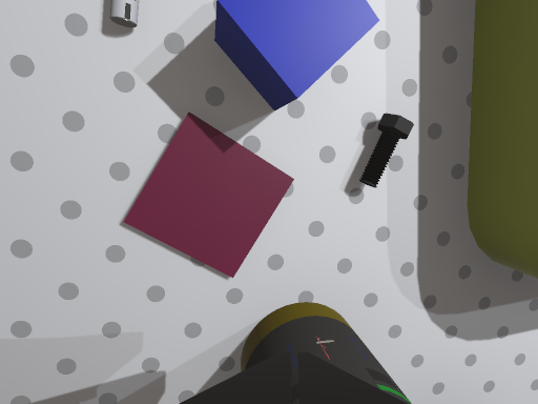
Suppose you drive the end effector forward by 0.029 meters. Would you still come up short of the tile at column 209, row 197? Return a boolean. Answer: True
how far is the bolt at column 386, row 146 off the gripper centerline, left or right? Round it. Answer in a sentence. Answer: Relative to the jaws, the side-to-side position of the bolt at column 386, row 146 is 5 centimeters right.
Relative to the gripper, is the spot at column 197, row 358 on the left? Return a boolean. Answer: True
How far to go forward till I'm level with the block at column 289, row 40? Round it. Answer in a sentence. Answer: The remaining forward travel before the fingers are even with the block at column 289, row 40 is 2 centimeters.
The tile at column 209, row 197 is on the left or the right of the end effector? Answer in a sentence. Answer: Compared with the jaws, the tile at column 209, row 197 is off to the left.
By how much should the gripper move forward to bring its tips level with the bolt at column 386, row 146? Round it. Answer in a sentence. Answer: To be level with the bolt at column 386, row 146, the gripper must still advance 7 centimeters.
